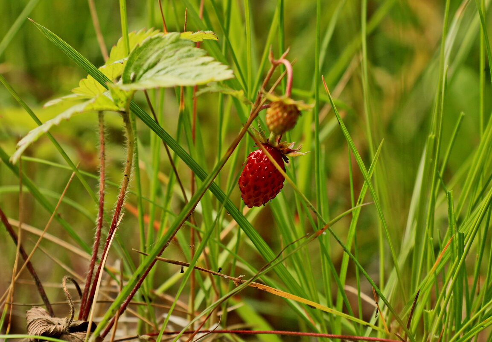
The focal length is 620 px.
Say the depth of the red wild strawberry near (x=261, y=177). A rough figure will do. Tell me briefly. The depth is 16 centimetres.
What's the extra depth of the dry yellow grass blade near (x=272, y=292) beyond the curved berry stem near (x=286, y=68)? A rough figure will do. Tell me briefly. 4 centimetres behind.
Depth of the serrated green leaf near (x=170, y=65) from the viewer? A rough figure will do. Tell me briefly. Looks like 13 centimetres.
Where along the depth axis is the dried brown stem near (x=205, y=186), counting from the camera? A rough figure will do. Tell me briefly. It's roughly 14 centimetres from the lens.
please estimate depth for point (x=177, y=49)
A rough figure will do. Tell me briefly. It's roughly 14 centimetres from the lens.
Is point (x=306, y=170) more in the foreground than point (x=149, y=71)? nope
